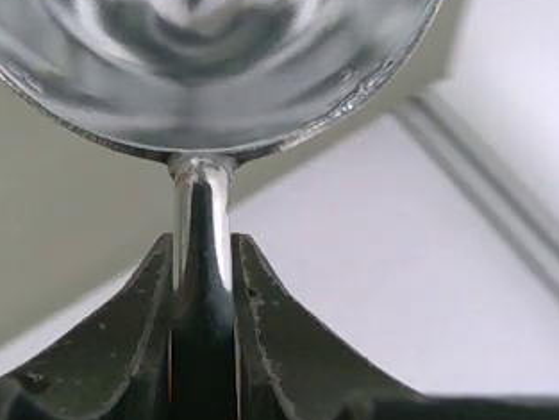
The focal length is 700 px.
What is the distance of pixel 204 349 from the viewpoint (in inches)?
4.00

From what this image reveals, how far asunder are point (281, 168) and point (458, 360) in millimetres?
185

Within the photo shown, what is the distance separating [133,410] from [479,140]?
1.769 feet

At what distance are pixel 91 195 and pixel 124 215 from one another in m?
0.043

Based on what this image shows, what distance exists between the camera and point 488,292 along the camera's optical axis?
0.537 metres

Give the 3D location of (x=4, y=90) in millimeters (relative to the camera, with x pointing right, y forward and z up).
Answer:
(-116, 285, 51)

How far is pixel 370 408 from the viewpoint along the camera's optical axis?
1.40 inches

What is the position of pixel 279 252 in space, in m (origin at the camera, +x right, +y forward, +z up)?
(-0.001, 0.552, -0.032)

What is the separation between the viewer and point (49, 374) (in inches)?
2.95

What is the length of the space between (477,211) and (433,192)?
1.45 inches

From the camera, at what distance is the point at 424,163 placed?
1.905 feet

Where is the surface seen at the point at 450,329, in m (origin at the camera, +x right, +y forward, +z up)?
(0.123, 0.527, -0.086)

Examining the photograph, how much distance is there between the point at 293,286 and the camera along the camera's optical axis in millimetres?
542

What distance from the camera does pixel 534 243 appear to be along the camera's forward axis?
0.537 m

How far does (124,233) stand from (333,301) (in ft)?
0.569

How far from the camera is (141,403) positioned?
0.072 metres

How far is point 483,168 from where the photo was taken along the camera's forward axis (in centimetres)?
56.5
